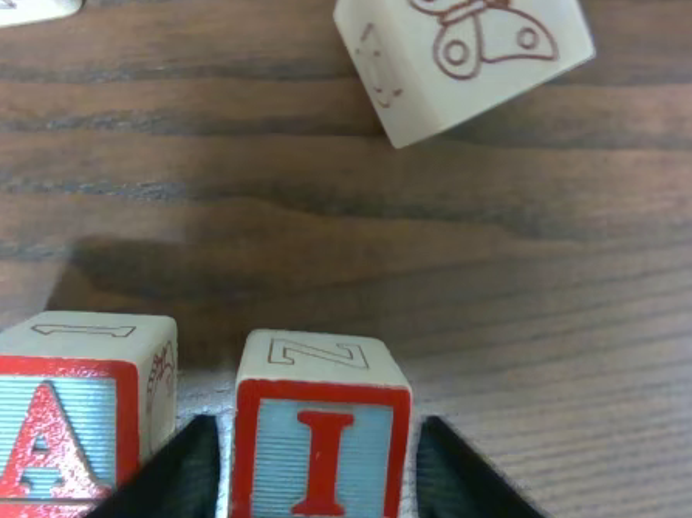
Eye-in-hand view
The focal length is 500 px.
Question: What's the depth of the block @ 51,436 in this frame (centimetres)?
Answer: In this image, the depth of the block @ 51,436 is roughly 7.8 centimeters.

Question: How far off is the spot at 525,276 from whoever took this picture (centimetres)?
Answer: Seen from the camera, the spot at 525,276 lies at a depth of 11.8 centimeters.

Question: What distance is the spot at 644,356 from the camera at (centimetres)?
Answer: The distance between the lens and the spot at 644,356 is 12.4 centimeters.

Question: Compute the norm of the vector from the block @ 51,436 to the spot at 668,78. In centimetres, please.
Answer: distance from the block @ 51,436 to the spot at 668,78 is roughly 14.3 centimeters

